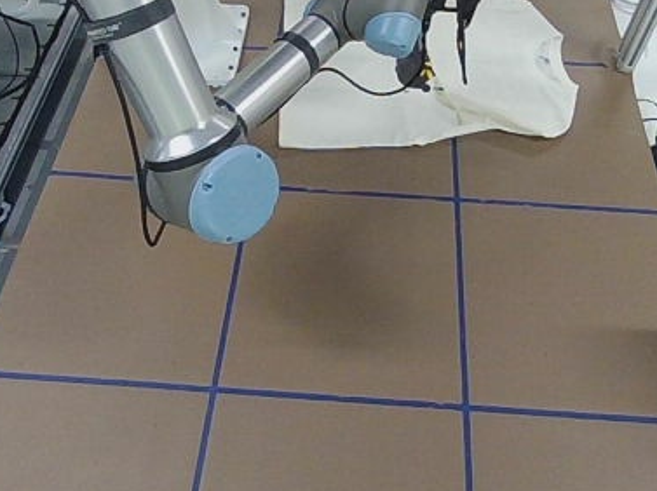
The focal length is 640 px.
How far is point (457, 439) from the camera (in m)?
0.98
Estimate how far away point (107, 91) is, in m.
1.40
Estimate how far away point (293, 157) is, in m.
1.30
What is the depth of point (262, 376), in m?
1.03
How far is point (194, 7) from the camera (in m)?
1.36
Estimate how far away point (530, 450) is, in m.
0.97
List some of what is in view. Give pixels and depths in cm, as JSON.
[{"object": "black aluminium frame rail", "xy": [30, 70], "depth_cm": 244.8}]
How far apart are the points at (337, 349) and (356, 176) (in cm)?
36.3
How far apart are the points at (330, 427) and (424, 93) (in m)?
0.75
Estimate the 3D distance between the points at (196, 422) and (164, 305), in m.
0.21
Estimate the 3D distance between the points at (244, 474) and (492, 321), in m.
0.47
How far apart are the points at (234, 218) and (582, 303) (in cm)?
68.1
